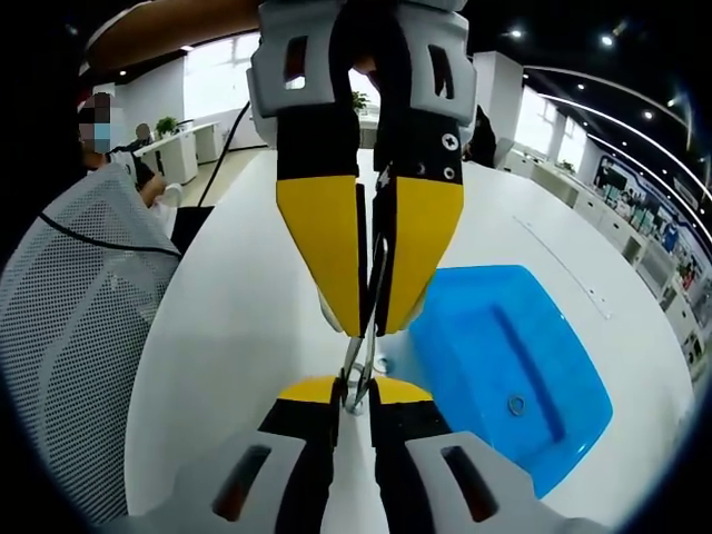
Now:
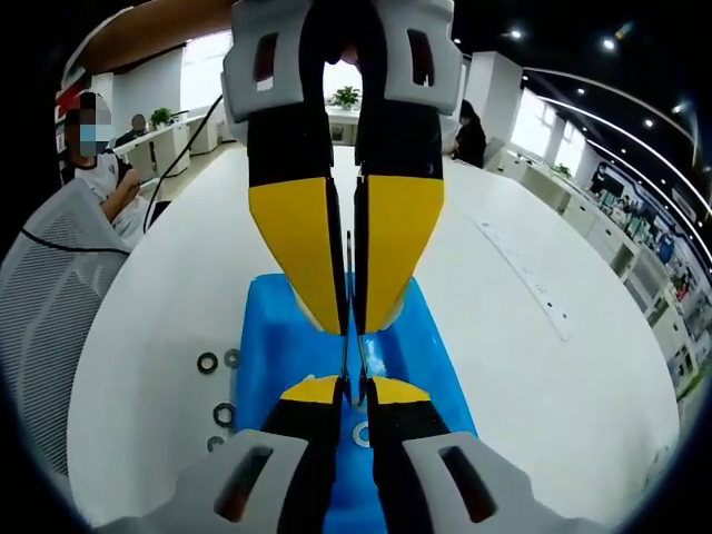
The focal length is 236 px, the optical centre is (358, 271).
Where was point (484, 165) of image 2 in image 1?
[495, 166]
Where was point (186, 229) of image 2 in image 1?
[252, 229]
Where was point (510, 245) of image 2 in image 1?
[552, 242]
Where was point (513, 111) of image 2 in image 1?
[516, 109]
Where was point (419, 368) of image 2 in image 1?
[542, 343]
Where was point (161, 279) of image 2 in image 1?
[242, 285]
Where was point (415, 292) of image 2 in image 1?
[532, 281]
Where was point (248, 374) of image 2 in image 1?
[456, 369]
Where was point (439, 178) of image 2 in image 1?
moved
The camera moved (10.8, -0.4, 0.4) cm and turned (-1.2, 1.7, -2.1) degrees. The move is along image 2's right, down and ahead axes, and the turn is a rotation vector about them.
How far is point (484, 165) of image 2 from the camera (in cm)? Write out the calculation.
In image 1: (495, 166)
Lens distortion: too large to triangulate
Depth ~ 180.5 cm
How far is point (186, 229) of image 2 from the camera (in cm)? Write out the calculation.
In image 1: (252, 229)
Lens distortion: too large to triangulate
Depth ~ 27.4 cm
